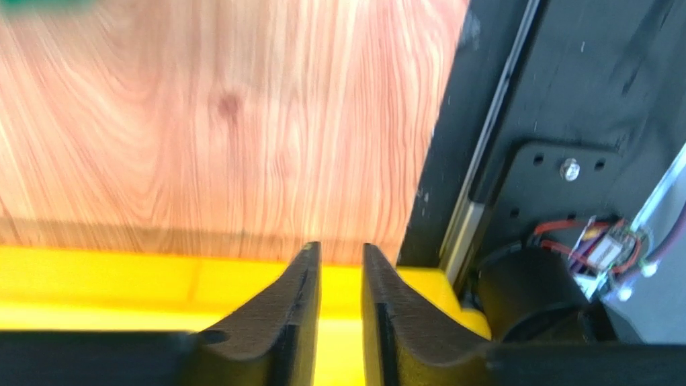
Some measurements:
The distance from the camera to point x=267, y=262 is 0.30 m.
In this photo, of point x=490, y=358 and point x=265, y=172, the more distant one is point x=265, y=172.
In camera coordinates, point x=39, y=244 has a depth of 0.28 m.
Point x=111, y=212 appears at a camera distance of 0.27 m.
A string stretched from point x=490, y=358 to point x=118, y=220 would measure 0.29 m.
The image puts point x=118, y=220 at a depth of 0.27 m.
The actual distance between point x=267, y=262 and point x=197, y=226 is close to 0.05 m.
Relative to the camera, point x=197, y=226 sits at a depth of 0.28 m.
